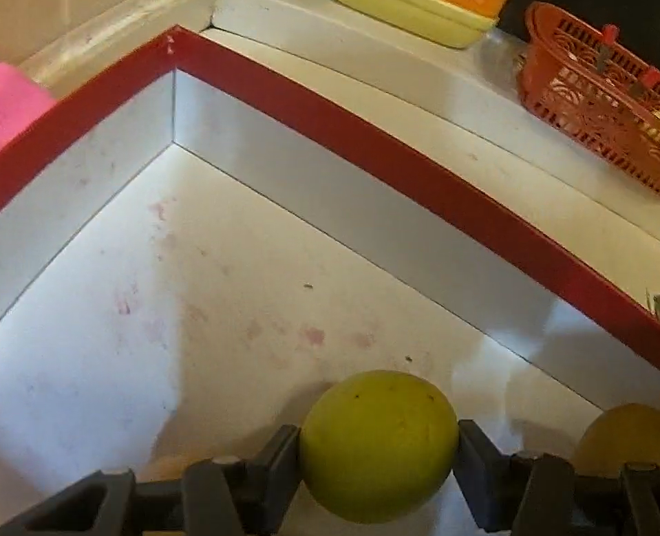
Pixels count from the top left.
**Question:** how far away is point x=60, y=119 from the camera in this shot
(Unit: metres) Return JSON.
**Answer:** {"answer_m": 0.152}

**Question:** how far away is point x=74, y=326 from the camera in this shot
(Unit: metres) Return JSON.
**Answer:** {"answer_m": 0.177}

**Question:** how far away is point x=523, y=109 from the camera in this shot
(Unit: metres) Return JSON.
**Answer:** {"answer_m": 0.369}

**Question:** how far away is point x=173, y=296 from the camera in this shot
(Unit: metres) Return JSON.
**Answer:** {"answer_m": 0.193}

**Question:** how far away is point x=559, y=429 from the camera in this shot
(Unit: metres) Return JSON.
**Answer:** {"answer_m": 0.201}

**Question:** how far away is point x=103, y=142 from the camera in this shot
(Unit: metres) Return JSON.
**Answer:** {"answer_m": 0.182}

